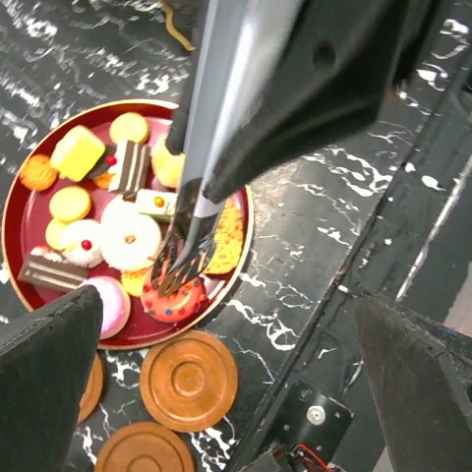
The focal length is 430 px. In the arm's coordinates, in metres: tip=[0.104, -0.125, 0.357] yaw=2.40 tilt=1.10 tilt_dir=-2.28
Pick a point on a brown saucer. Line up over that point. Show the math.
Brown saucer: at (190, 371)
Spot straight below the gripper: (245, 322)
Offset right in the image ≈ -0.062 m
Offset up in the image ≈ -0.054 m
Image right, in the arm's axes = (cos(yaw), sin(yaw)) = (cos(2.40), sin(2.40)) = (-0.737, 0.675)
Image up, in the arm's axes = (-sin(yaw), cos(yaw)) = (-0.675, -0.737)
Move = offset right × image right + offset up × image up = -0.062 × (-0.737, 0.675) + (-0.054) × (-0.675, -0.737) = (0.082, -0.002) m
Goal = tip + move = (0.104, -0.125) + (0.082, -0.002) = (0.186, -0.127) m
Distance to move = √(0.082² + (-0.002)²) = 0.082 m
Lined up before moving (within 0.02 m)? 0.082 ≥ 0.02, so no
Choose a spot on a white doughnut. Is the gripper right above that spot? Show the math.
White doughnut: at (132, 236)
Spot straight below the gripper: (245, 322)
Offset right in the image ≈ -0.129 m
Offset up in the image ≈ 0.095 m
Image right, in the arm's axes = (cos(yaw), sin(yaw)) = (cos(2.40), sin(2.40)) = (-0.737, 0.675)
Image up, in the arm's axes = (-sin(yaw), cos(yaw)) = (-0.675, -0.737)
Move = offset right × image right + offset up × image up = -0.129 × (-0.737, 0.675) + 0.095 × (-0.675, -0.737) = (0.031, -0.157) m
Goal = tip + move = (0.104, -0.125) + (0.031, -0.157) = (0.135, -0.282) m
Distance to move = √(0.031² + (-0.157)²) = 0.160 m
Lined up (within 0.02 m)? 0.160 ≥ 0.02, so no
